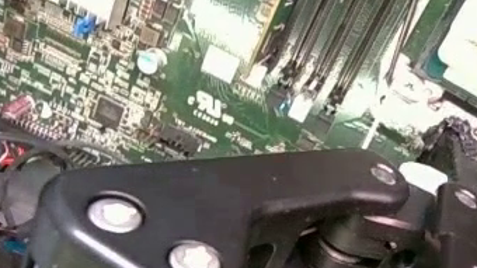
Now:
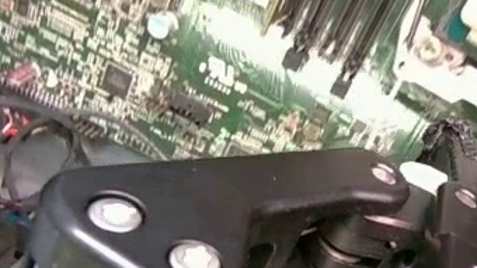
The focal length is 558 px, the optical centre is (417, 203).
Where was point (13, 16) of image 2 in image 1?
[8, 51]
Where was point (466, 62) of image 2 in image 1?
[444, 97]
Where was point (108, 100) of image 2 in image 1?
[101, 131]
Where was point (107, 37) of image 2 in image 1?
[99, 71]
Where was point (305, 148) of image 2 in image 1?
hidden
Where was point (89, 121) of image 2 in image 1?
[82, 151]
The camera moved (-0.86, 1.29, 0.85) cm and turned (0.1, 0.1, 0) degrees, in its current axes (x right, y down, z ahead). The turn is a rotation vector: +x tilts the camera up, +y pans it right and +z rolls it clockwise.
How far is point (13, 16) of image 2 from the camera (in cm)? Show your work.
In image 1: (8, 51)
Lens distortion: too large to triangulate
Estimated depth ≈ 22.4 cm
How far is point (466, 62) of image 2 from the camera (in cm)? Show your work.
In image 1: (444, 97)
Lens distortion: small
Corrected for the turn = (444, 97) rotated by (-0.1, -0.1, 0) degrees = (443, 98)
Shift in y = 98 - 62 = 36 px
Pixels from centre = 98 - 203 = -105 px
Depth = (focal length × move down - pixels from centre × move ahead) / shift = (558 × 1.29 - (-105) × 0.85) / 36 = (719.82 - (-89.25)) / 36 = 809.07 / 36 = 22.5 cm
